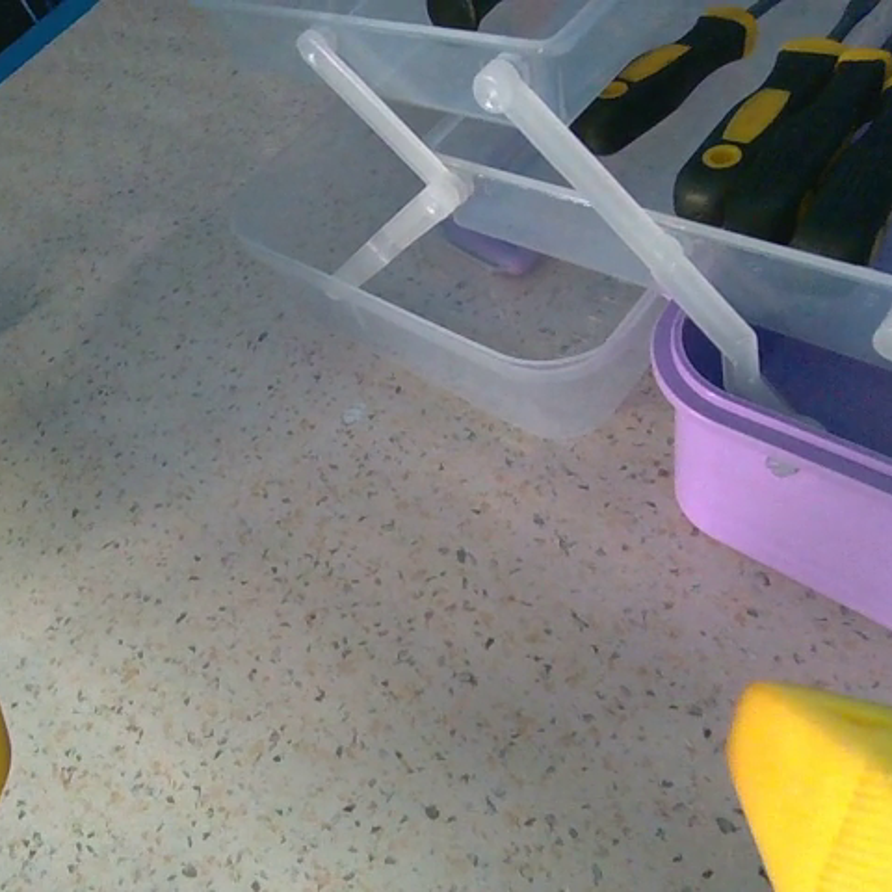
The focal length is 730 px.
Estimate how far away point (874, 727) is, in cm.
7.5
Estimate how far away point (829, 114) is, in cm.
16.3
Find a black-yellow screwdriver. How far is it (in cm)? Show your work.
Location: (662, 75)
Edge pixels: (662, 46), (694, 88)
Size in the image = sqrt((694 - 662)^2 + (88 - 46)^2) = 53 px
True size ≈ 1.4 cm
Distance = focal length * true size / size in the image = 730 * 1.4 / 53 = 19.3 cm
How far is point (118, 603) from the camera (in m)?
0.257
